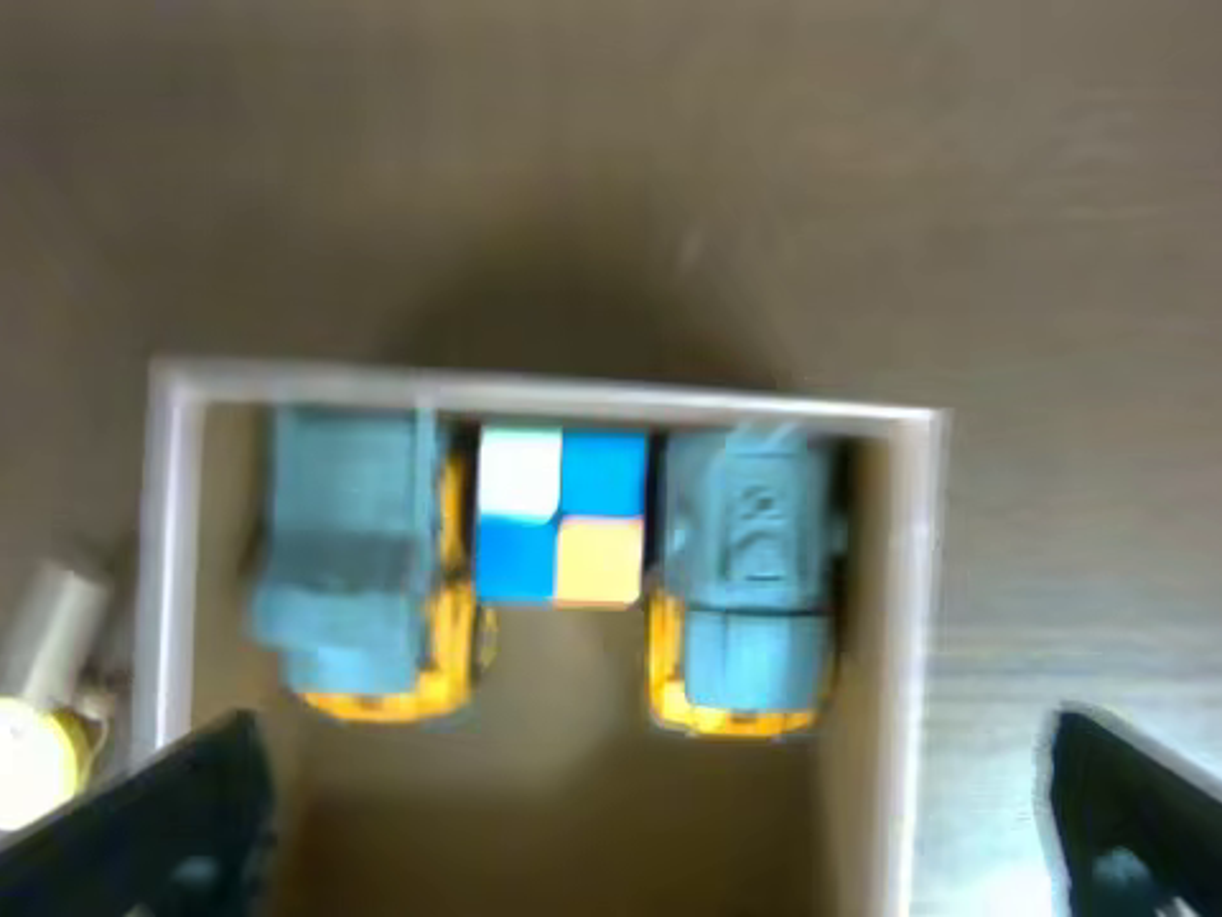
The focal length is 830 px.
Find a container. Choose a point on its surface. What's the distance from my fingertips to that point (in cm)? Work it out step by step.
Where the fingertips would meet: at (635, 759), depth ≈ 9.5 cm
Container: at (533, 806), depth ≈ 30.5 cm
Forward = object depth - fingertip depth = 30.5 - 9.5 = 21.0 cm
Right of the fingertips ≈ -3.8 cm
Down from the fingertips ≈ 9.5 cm
Distance = √(forward² + right² + down²) = √(21.0² + (-3.8)² + 9.5²) = 23.4 cm
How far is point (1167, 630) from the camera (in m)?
0.303
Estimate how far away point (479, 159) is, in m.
0.312
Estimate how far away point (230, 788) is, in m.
0.083
